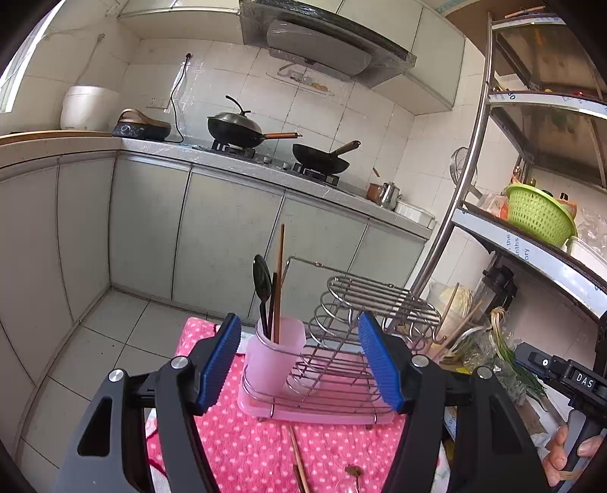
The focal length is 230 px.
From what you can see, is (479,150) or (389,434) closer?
(389,434)

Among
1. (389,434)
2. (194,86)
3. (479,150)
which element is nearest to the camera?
(389,434)

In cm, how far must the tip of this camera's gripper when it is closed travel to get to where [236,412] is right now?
27.0

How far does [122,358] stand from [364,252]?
1165 mm

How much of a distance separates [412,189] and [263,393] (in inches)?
55.15

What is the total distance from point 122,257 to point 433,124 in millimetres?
1922

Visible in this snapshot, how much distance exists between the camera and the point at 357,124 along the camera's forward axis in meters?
1.330

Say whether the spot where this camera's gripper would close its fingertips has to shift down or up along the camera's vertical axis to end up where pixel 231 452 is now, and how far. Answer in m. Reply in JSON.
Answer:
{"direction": "down", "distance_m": 0.226}

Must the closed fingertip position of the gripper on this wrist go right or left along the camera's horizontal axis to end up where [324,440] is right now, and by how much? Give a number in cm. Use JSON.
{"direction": "right", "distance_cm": 3.6}

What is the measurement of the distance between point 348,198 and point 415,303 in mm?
736

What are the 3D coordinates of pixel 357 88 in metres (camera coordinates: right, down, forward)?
(0.373, -1.113, 1.222)

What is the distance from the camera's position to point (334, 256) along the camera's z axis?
3.459ft

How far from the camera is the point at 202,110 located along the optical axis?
3.718 feet

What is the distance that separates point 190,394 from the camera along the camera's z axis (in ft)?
0.202

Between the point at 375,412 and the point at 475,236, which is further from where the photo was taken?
the point at 475,236

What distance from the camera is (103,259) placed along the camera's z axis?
0.815 meters

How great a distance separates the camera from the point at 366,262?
109.8 centimetres

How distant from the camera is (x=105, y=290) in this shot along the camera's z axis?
34.53 inches

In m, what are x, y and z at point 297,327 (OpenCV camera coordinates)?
(-0.005, 0.086, 0.277)

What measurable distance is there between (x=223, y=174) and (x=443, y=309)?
0.868 meters

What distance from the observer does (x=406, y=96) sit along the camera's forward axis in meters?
1.107

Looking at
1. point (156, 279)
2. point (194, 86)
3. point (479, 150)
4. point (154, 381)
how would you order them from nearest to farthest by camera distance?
point (154, 381), point (479, 150), point (156, 279), point (194, 86)

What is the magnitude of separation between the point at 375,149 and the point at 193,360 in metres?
1.639

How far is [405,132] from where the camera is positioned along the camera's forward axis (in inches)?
54.57

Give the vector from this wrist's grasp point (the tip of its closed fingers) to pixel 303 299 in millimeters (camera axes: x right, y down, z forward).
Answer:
(11, 173, 1001)

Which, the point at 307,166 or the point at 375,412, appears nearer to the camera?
the point at 375,412

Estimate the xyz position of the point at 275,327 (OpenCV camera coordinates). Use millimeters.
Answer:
(-31, 83, 266)
